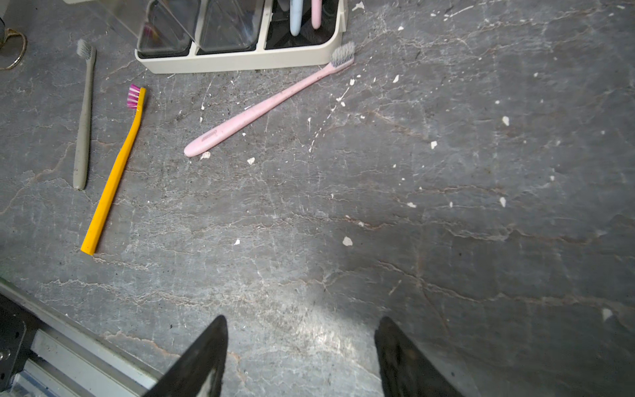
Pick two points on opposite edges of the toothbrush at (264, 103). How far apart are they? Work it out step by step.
Real size: about 18.1 cm
Edge pixels: (184, 151), (354, 50)
Apparent size = sqrt((354 - 184)^2 + (151 - 50)^2) = 198 px
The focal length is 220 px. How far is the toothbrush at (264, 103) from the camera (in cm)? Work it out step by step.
Distance = focal length * real size / apparent size = 220 * 18.1 / 198 = 20.1 cm
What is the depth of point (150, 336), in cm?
20.9
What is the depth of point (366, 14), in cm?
20.6
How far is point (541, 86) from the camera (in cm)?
16.3
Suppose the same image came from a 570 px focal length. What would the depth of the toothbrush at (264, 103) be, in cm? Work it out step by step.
Distance = focal length * real size / apparent size = 570 * 18.1 / 198 = 52.1 cm
